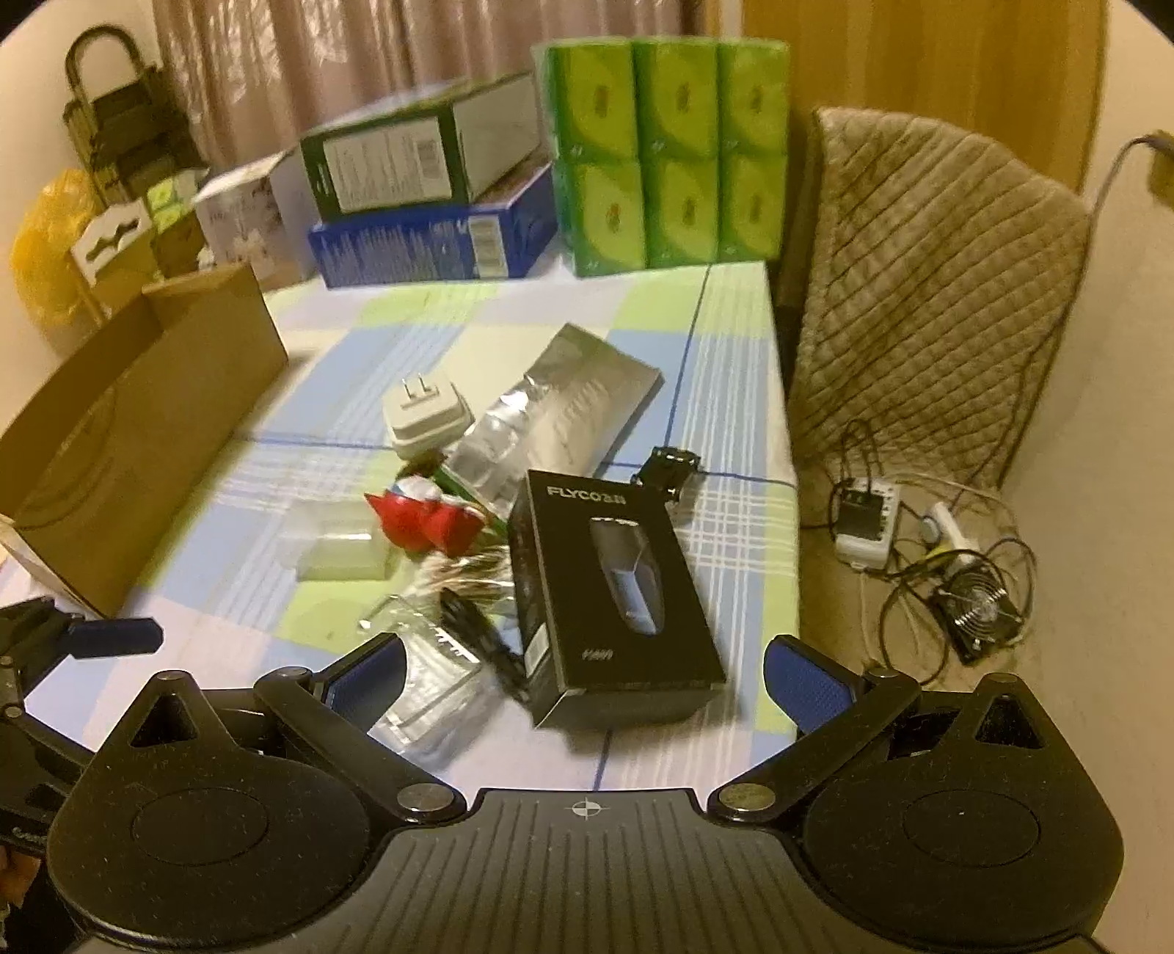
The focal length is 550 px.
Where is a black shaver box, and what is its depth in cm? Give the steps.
Position in the image: (613, 591)
Edges: (518, 606), (693, 584)
Apparent span = √((693 − 518)² + (606 − 584)²) = 176 px
True span ≈ 8.4 cm
Depth = focal length × true span / apparent span = 550 × 8.4 / 176 = 26.2 cm
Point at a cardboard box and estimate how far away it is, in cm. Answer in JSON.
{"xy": [140, 434], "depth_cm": 33.1}
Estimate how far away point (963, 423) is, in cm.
66.3
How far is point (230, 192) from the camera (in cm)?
51.1
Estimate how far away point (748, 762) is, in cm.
23.8
